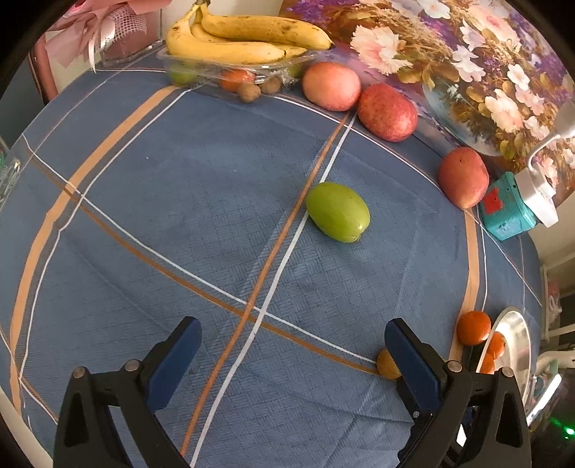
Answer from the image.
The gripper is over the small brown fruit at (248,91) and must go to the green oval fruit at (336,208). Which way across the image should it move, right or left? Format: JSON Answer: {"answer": "right"}
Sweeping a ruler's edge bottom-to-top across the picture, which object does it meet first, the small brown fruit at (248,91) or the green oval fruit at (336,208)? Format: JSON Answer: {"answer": "the green oval fruit"}
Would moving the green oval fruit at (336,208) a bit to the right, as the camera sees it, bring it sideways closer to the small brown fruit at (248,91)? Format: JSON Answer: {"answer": "no"}
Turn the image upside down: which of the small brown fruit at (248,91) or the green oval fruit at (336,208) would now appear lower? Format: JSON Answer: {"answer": "the small brown fruit"}
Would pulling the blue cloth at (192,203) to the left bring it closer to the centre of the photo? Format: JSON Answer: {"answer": "no"}
